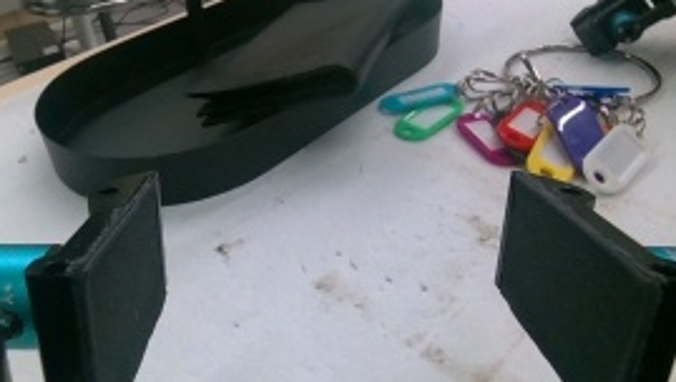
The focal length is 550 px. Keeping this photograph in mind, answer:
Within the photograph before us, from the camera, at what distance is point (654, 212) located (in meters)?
0.253

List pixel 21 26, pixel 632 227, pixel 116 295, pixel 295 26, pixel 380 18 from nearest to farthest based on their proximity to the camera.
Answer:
pixel 116 295 < pixel 632 227 < pixel 380 18 < pixel 295 26 < pixel 21 26

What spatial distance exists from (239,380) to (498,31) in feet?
1.101

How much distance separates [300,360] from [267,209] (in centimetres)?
8.9

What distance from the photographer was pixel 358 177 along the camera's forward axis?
0.923 ft

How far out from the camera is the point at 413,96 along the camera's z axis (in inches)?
12.99

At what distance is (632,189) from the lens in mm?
266

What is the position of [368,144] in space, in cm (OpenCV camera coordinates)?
(1.6, -2.6, 30.5)

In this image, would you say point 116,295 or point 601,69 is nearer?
point 116,295

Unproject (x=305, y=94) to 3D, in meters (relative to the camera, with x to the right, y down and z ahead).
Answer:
(-0.017, -0.048, 0.274)

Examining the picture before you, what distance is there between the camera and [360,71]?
270 mm

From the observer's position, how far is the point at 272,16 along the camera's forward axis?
1.468 feet

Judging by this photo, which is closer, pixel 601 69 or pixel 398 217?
pixel 398 217

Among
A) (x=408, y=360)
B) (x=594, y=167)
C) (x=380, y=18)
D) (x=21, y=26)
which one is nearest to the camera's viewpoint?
(x=408, y=360)

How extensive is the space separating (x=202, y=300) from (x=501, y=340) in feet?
0.378

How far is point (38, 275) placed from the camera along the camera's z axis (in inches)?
2.68

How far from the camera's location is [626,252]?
0.080 m

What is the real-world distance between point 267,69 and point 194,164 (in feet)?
0.229

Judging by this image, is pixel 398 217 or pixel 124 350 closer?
pixel 124 350

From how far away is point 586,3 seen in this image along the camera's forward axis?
1.497ft

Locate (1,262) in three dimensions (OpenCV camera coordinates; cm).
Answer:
(-5.1, 1.1, 7.7)

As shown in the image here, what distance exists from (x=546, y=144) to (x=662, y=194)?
54 millimetres

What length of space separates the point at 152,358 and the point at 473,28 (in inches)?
13.47
